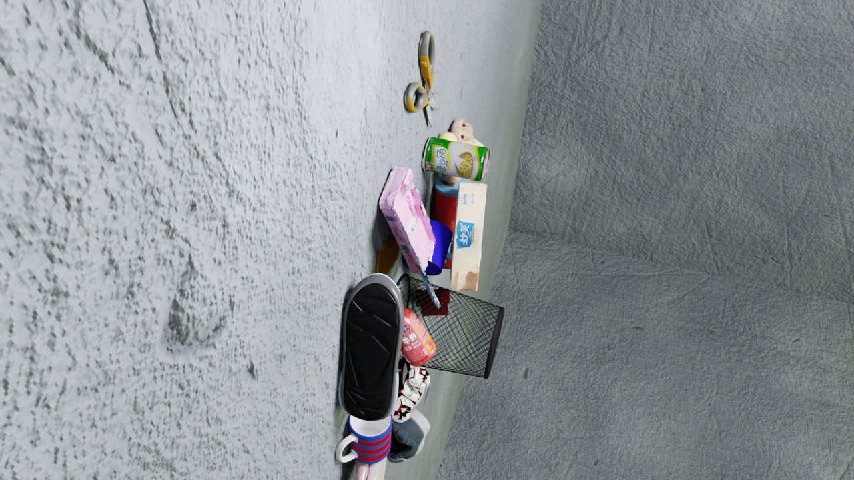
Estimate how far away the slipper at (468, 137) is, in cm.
134.3
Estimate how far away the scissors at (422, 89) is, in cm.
105.3
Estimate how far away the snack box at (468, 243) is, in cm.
122.2
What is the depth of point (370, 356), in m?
0.935
